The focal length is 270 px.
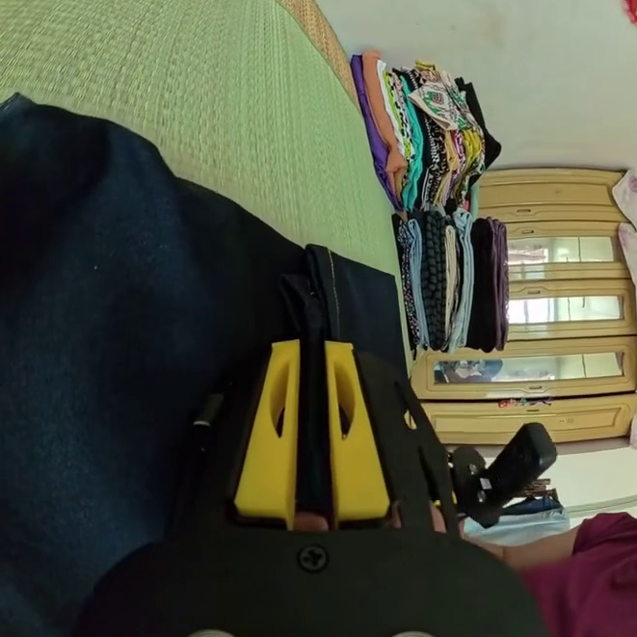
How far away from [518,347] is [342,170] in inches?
84.30

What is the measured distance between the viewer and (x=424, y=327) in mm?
1039

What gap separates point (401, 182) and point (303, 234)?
0.834 meters

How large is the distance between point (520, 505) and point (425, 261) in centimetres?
144.9

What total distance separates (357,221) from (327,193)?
16.6 centimetres

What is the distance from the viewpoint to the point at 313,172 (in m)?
0.402

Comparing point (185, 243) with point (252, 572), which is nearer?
point (252, 572)

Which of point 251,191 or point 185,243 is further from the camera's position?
point 251,191

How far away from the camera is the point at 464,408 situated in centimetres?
210.7

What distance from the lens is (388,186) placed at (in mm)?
981

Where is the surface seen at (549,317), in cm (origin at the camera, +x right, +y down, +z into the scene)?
(187.0, -7.3, 173.6)

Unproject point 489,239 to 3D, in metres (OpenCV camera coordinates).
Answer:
(0.653, -0.321, 0.915)

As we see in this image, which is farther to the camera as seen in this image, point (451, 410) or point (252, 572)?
point (451, 410)

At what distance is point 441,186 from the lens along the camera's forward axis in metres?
0.971

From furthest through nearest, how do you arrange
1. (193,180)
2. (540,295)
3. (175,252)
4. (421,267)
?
(540,295) → (421,267) → (193,180) → (175,252)

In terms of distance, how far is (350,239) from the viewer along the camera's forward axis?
0.530 metres

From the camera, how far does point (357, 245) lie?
1.864 feet

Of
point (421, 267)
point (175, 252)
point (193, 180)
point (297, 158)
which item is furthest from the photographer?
point (421, 267)

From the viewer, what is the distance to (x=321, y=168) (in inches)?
17.06

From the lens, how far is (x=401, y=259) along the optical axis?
108.1cm

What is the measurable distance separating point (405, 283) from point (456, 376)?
59.75 inches

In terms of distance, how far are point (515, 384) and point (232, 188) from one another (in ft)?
7.964

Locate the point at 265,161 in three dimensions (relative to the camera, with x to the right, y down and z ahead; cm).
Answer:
(-5.9, -18.2, 28.4)
